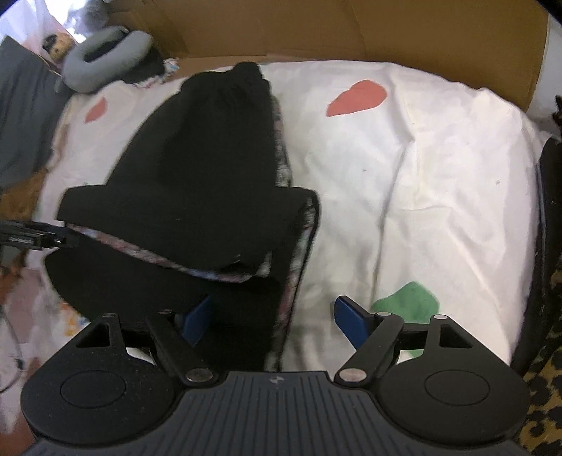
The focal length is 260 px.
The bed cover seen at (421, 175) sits 18.7 centimeters from the camera.
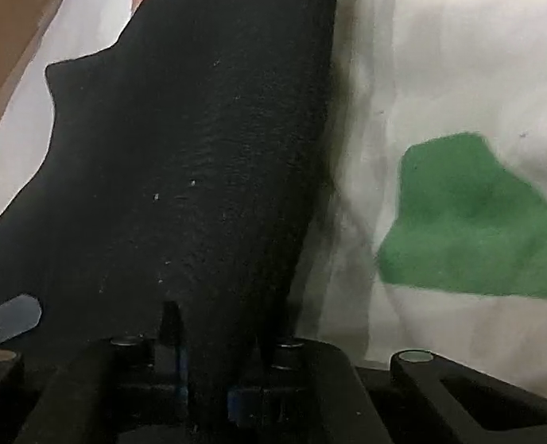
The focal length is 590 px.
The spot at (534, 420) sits 7.3 centimeters from the camera.
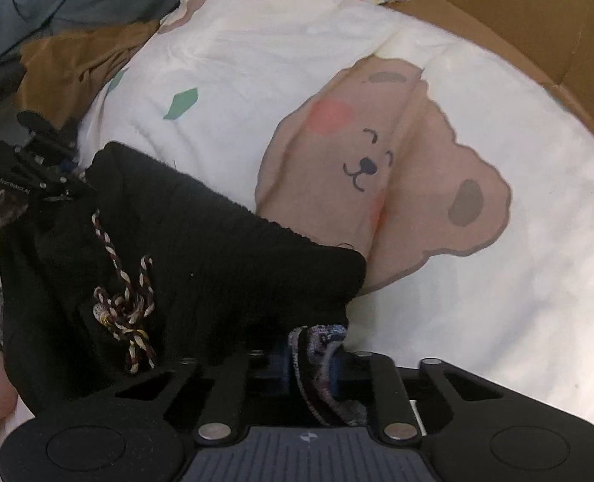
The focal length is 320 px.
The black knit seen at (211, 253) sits 17.4 centimeters from the camera.
